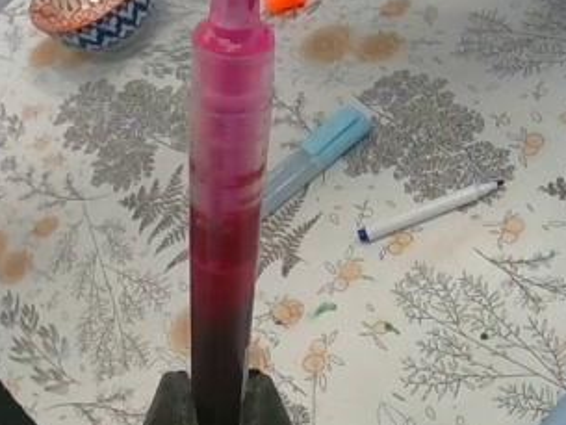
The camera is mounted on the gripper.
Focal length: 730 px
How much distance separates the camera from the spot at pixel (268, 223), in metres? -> 0.475 metres
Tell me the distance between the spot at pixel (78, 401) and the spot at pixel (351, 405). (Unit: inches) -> 6.9 inches
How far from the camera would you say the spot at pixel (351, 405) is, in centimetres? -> 38.4 centimetres
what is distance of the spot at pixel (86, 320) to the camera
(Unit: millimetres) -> 479 millimetres
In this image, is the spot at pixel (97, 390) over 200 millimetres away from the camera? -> yes
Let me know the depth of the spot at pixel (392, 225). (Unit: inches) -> 17.2 inches
